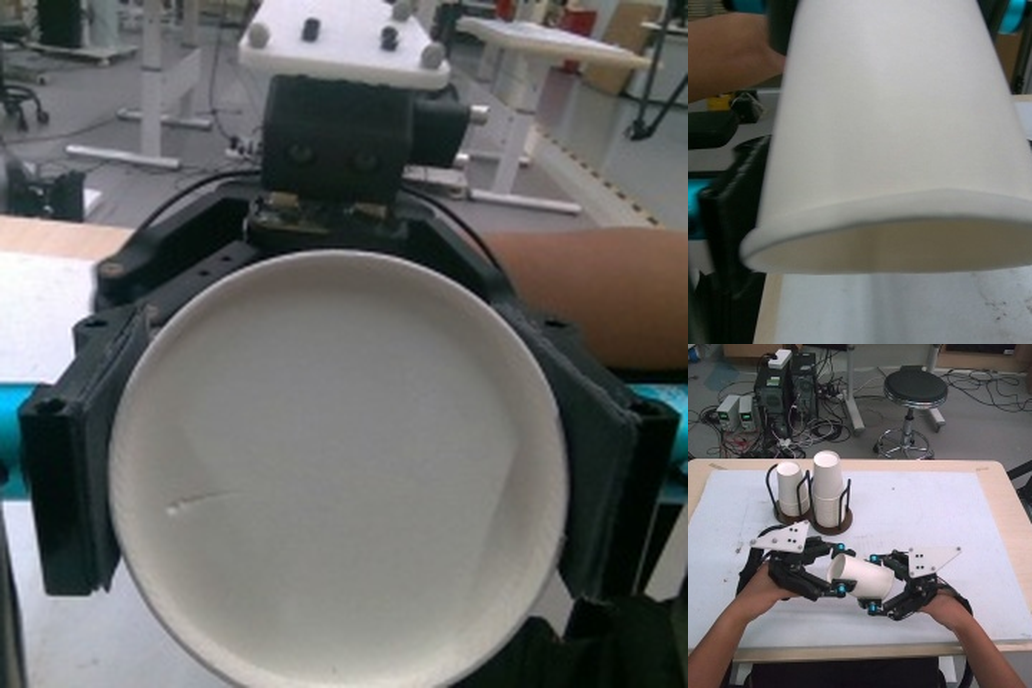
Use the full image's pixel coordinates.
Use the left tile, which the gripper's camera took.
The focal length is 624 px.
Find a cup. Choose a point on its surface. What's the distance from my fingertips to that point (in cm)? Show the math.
Where the fingertips would meet: pixel (317, 384), depth ≈ 11.4 cm
Cup: pixel (337, 474), depth ≈ 8.4 cm
Forward = object depth - fingertip depth = 8.4 - 11.4 = -3.0 cm
Right of the fingertips ≈ 0.0 cm
Down from the fingertips ≈ 1.0 cm
Distance = sqrt(forward^2 + right^2 + down^2) = sqrt((-3.0)^2 + 0.0^2 + 1.0^2) = 3.2 cm
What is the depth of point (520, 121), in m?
2.88
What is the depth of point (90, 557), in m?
0.08
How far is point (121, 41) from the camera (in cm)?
434.9
